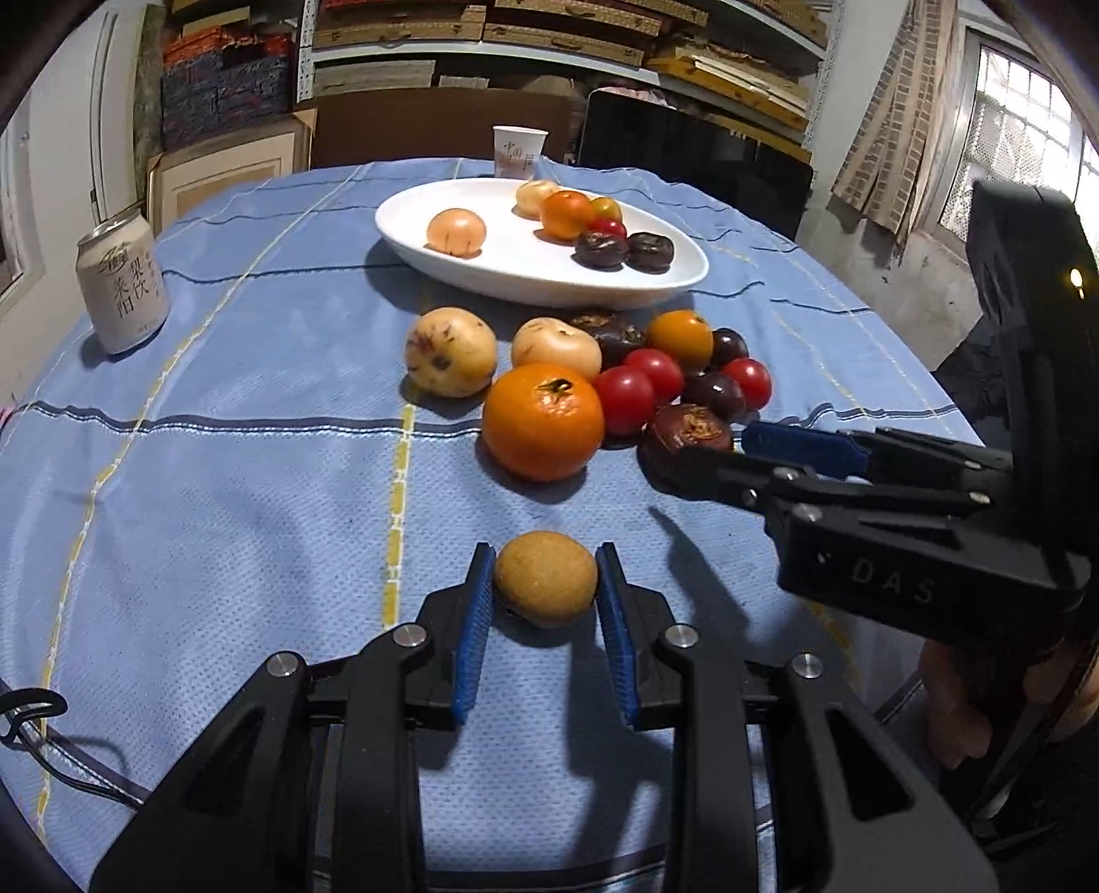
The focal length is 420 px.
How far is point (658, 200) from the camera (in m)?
0.561
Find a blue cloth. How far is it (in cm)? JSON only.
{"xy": [211, 500], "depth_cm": 12.9}
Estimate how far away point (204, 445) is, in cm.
14.5
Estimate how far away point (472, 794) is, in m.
0.085
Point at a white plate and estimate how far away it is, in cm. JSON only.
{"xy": [528, 280], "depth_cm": 20.3}
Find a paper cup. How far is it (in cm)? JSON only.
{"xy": [516, 153], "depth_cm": 44.5}
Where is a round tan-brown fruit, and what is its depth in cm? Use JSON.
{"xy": [543, 575], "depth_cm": 10.5}
